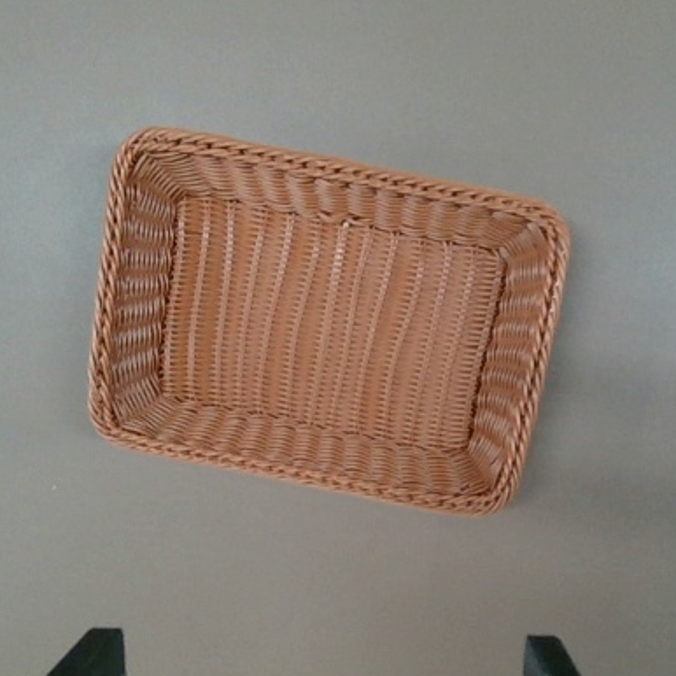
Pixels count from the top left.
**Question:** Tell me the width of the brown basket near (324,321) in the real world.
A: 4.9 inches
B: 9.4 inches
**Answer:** B: 9.4 inches

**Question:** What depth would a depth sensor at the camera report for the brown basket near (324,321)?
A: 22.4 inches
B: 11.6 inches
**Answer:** A: 22.4 inches

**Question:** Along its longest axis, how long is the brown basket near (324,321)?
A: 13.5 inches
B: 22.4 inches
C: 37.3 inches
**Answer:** A: 13.5 inches

